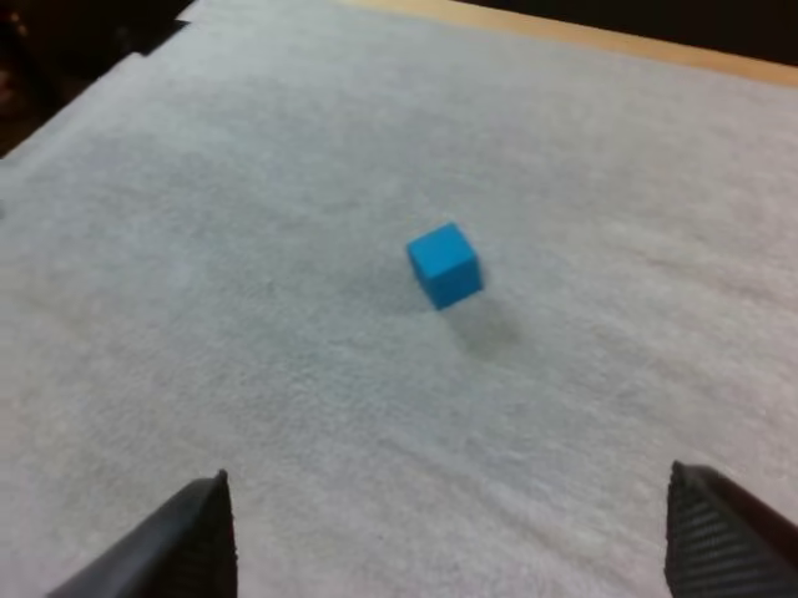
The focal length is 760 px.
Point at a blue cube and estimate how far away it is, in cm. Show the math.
Location: (444, 261)
Edges: (430, 233), (462, 298)
Size in the image = sqrt((462 - 430)^2 + (298 - 233)^2) = 72 px
True size ≈ 5.4 cm
Depth = focal length * true size / size in the image = 760 * 5.4 / 72 = 57.0 cm
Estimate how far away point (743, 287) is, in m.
0.54
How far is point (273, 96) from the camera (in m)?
0.78
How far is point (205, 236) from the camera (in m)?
0.67
